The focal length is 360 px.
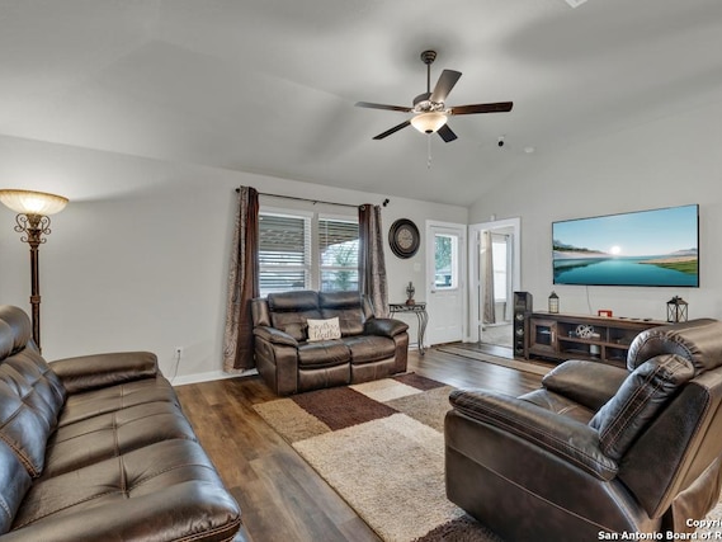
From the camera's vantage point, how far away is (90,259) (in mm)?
3543

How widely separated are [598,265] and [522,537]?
4165 millimetres

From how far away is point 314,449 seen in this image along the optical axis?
246 cm

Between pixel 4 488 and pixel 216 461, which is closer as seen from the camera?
pixel 4 488

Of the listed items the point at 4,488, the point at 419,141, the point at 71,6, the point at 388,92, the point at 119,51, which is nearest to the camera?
the point at 4,488

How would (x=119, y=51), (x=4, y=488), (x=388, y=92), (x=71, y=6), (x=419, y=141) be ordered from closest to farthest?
1. (x=4, y=488)
2. (x=71, y=6)
3. (x=119, y=51)
4. (x=388, y=92)
5. (x=419, y=141)

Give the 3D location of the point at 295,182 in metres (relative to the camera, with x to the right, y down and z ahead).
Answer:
(-0.87, -1.17, 4.77)

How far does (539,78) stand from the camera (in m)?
3.38

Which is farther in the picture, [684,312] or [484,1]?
[684,312]

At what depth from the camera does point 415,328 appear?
19.3 feet

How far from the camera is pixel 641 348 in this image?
127 centimetres

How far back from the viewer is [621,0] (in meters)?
2.47

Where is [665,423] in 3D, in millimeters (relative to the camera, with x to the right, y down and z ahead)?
(952, 476, 1122)

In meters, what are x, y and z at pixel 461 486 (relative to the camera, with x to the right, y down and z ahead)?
(0.47, 1.01, 1.68)

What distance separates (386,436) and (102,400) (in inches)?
71.3

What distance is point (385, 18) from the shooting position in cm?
250

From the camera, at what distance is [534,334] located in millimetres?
5026

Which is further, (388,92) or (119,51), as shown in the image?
(388,92)

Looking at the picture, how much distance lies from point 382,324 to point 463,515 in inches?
108

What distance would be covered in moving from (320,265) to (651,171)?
4.21m

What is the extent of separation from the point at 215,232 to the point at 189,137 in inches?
41.7

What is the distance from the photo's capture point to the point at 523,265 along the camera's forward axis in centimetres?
551

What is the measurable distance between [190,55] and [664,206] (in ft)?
16.8
